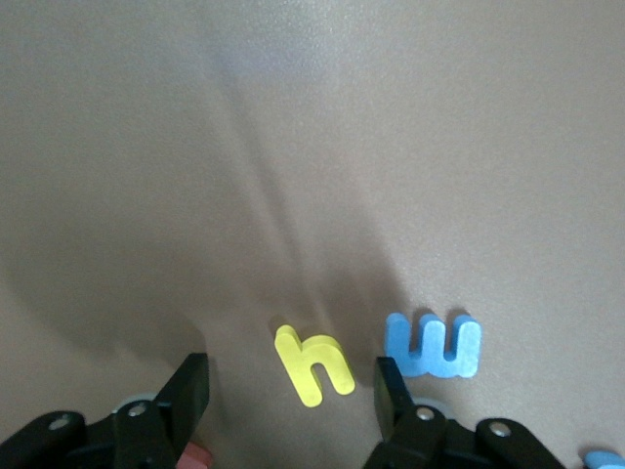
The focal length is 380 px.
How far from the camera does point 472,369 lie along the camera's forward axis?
0.150 meters

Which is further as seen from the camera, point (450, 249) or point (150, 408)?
point (450, 249)

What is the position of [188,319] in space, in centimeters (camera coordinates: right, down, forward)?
(-5.2, 3.3, 15.5)

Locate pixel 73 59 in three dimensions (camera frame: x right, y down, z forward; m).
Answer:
(-0.089, -0.066, 0.139)

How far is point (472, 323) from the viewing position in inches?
5.81

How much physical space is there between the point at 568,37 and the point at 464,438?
0.142 meters

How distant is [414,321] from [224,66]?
123 mm

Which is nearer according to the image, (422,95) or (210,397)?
(422,95)

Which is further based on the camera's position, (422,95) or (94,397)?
(94,397)

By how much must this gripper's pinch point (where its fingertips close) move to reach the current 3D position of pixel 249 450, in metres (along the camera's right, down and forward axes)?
(-0.019, 0.031, 0.000)

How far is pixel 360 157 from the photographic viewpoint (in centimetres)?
14.4

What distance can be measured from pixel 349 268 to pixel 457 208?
48 millimetres

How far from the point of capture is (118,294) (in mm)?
153

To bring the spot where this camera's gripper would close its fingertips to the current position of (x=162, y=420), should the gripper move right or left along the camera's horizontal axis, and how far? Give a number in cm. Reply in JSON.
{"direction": "left", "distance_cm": 3.5}

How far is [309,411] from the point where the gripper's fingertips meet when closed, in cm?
1.4

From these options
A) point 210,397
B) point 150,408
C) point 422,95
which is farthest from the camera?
point 210,397

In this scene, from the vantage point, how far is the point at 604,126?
141 millimetres

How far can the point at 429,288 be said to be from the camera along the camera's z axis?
152 millimetres

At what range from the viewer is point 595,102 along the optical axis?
5.49 inches

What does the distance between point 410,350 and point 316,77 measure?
11.3cm

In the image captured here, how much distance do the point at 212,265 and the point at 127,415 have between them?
0.196ft

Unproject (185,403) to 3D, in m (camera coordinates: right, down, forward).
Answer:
(-0.045, 0.057, 0.130)

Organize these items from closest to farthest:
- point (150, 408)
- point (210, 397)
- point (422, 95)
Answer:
point (150, 408) → point (422, 95) → point (210, 397)

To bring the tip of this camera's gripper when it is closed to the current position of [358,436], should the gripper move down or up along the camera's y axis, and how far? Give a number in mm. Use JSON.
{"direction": "down", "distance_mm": 23}

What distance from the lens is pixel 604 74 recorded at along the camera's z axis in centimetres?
13.8

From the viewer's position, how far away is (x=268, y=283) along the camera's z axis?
152 millimetres

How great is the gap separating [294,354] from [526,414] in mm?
103
